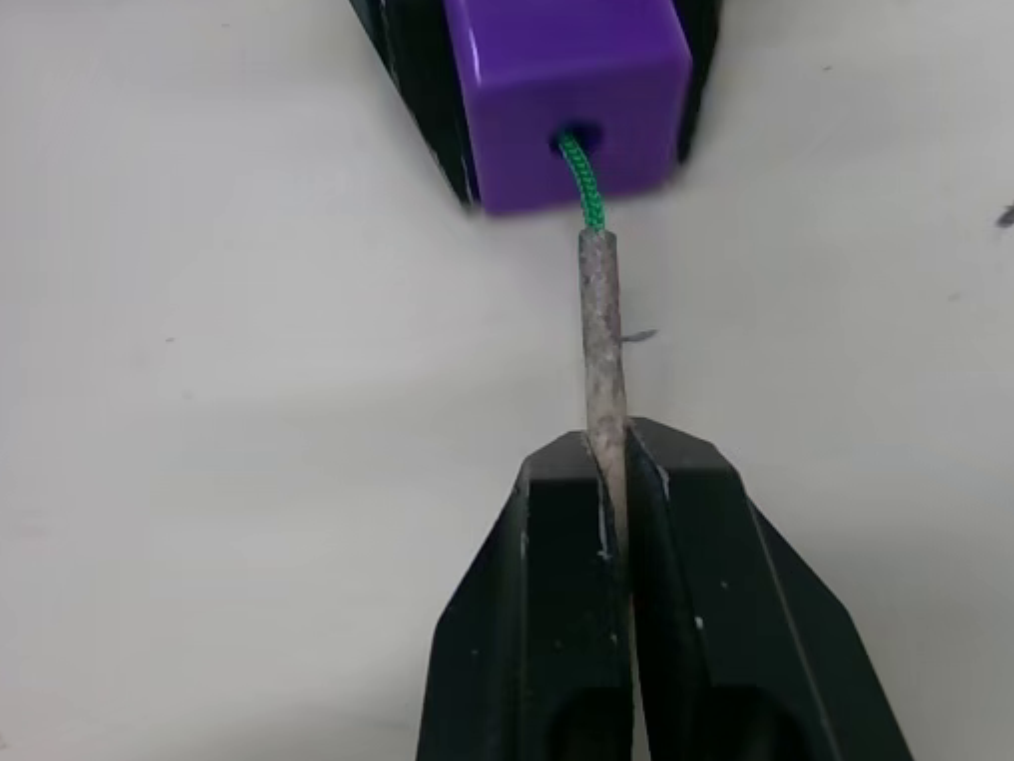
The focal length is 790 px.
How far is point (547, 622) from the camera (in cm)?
6.2
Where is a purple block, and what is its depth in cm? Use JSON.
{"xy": [565, 30], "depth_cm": 9.9}
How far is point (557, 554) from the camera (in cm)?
6.7
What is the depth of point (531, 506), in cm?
7.2
